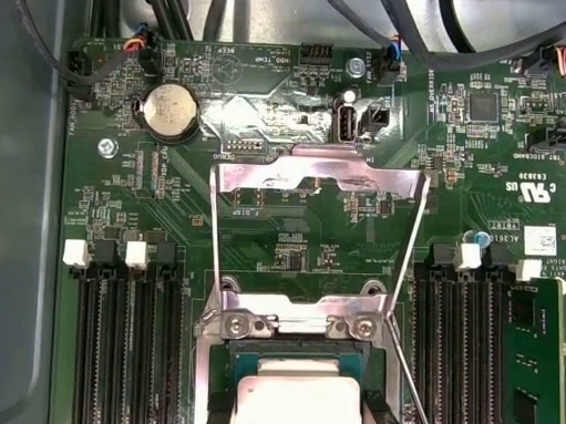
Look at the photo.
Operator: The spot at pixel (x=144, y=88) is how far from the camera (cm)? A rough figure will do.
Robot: About 17 centimeters.
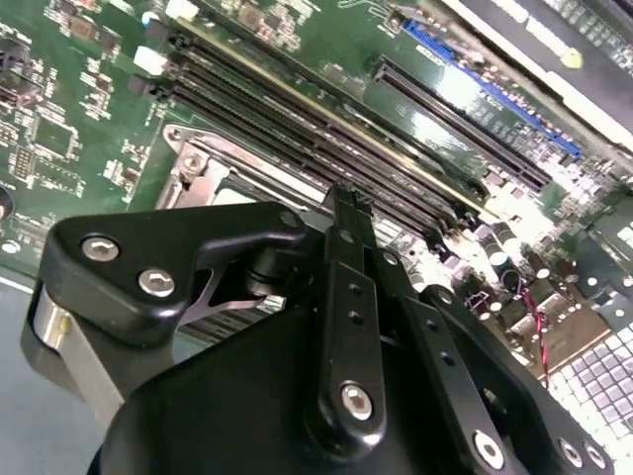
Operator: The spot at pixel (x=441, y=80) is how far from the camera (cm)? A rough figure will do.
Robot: About 15 centimeters.
